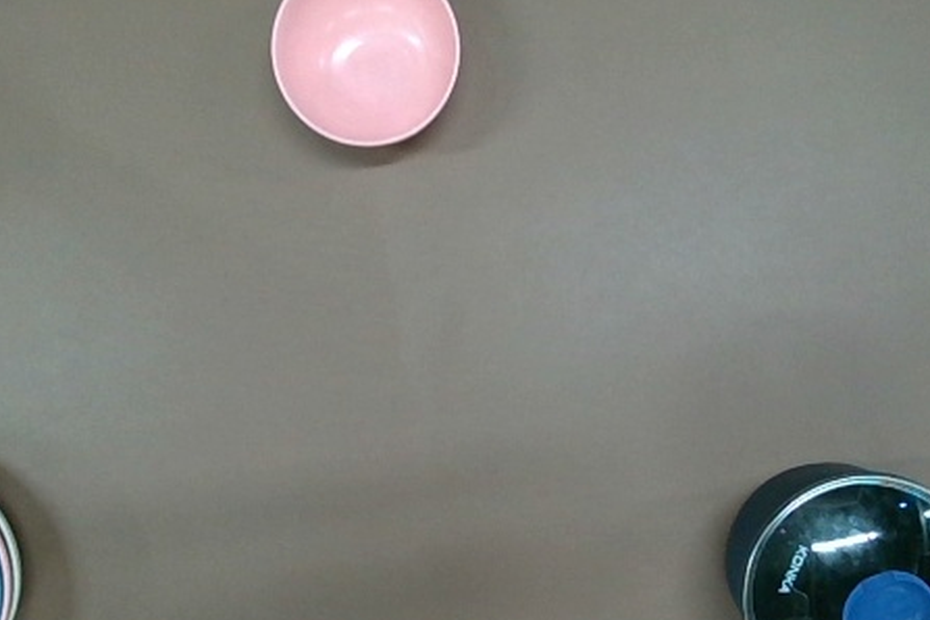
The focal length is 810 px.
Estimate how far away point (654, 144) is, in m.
0.627
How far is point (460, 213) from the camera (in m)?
0.637
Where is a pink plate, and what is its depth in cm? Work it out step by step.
Pixel: (365, 42)
Edges: (271, 48), (458, 48)
Size in the image = 458 - 271 = 187 px
Physical size ~ 13.9 cm
Distance = focal length * physical size / size in the image = 810 * 13.9 / 187 = 60.2 cm
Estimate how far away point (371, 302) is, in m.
0.646
